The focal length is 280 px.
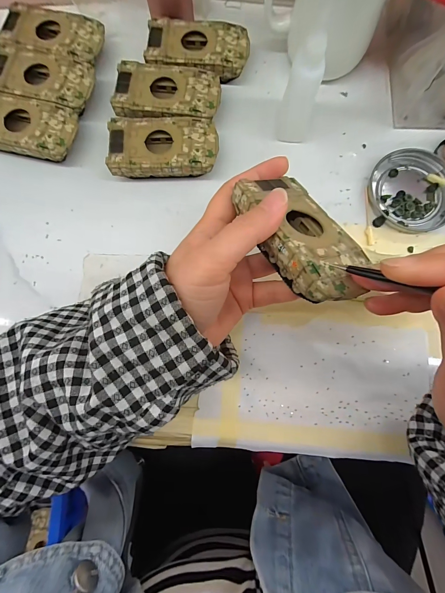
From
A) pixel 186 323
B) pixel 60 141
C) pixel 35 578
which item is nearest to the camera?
pixel 186 323

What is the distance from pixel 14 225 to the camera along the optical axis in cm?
26.2

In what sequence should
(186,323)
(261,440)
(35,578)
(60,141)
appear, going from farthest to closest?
(60,141) → (261,440) → (35,578) → (186,323)

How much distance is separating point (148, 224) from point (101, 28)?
207 millimetres

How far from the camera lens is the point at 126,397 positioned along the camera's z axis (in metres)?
0.14

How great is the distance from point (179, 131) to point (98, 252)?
131 millimetres

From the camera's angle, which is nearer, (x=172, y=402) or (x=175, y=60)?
(x=172, y=402)

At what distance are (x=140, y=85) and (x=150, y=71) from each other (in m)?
0.02

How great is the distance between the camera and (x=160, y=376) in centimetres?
14.3

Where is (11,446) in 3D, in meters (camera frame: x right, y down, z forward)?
(-0.122, 0.087, 0.161)

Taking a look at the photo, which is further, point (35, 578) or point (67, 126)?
point (67, 126)

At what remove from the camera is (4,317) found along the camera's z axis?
24.9cm

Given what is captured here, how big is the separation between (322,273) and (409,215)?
0.569 feet

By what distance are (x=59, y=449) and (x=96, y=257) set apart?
0.16 m

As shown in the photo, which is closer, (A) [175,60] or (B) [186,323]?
(B) [186,323]

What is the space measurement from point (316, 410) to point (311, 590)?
0.396 feet

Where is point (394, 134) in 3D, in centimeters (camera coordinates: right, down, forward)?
(16.7, -15.7, 26.9)

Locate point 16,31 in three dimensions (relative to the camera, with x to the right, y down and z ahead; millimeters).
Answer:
(-199, -256, 268)

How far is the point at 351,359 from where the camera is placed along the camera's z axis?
23.5cm

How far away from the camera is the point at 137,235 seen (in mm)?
259

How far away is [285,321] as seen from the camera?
0.790 ft

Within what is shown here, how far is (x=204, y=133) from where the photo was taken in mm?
251

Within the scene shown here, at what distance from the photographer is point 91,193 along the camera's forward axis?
26.4 cm
